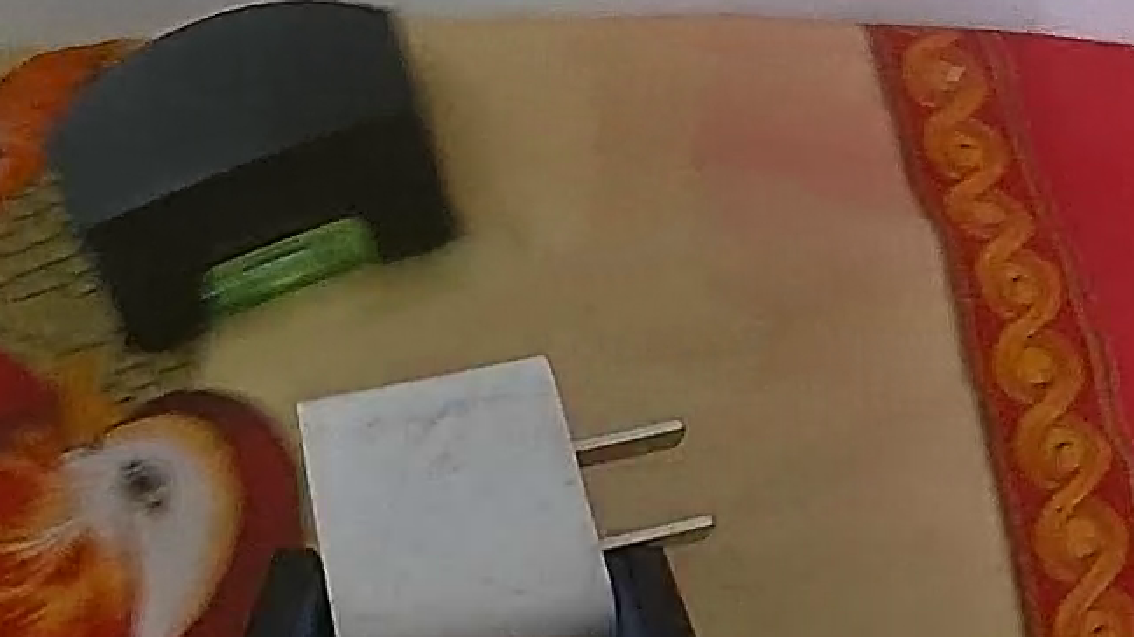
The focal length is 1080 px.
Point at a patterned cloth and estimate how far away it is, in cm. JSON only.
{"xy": [791, 245], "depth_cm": 19.0}
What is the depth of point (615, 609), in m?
0.107
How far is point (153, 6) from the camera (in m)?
0.222
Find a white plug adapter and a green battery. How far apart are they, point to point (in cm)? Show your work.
White plug adapter: pixel (447, 522), depth ≈ 11.4 cm
Green battery: pixel (291, 265), depth ≈ 18.6 cm
Gap across the image ≈ 4.1 cm
Depth gap = 18.6 − 11.4 = 7.2 cm
Total distance = √(gap across the image² + depth gap²) = √(4.1² + 7.2²) = 8.3 cm
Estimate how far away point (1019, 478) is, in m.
0.164
